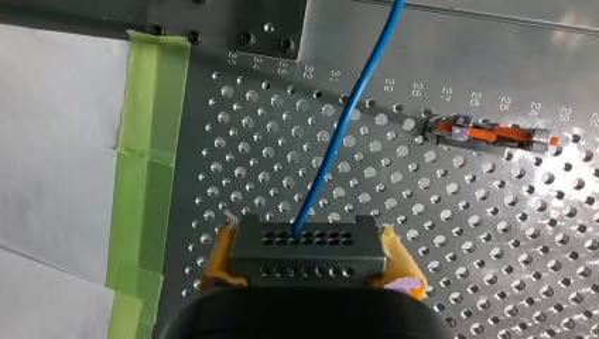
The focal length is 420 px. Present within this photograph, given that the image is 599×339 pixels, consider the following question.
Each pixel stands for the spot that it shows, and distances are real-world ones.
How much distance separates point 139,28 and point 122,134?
0.09 metres

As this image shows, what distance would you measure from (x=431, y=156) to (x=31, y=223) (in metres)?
0.34

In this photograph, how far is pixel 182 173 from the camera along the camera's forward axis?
13.57 inches

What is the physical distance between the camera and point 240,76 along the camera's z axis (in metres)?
0.33

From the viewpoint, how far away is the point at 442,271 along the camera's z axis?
32.0cm

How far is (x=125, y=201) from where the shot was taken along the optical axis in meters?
0.36

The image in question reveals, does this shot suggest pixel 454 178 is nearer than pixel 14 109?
Yes

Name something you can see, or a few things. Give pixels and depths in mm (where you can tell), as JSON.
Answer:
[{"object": "blue cable", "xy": [349, 115]}, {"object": "grey connector", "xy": [307, 245]}, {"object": "orange-tipped clip", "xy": [496, 134], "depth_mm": 152}]

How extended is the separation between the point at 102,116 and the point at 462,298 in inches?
12.57

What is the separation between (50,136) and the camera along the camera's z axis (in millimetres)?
363

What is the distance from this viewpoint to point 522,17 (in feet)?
0.94

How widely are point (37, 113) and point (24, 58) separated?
47mm

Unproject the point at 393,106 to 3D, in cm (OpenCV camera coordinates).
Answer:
(6.7, -5.5, 31.0)

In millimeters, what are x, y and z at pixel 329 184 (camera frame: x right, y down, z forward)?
(22, 2, 325)

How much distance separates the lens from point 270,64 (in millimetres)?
320

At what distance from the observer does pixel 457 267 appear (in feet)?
1.04

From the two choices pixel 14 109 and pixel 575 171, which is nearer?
pixel 575 171
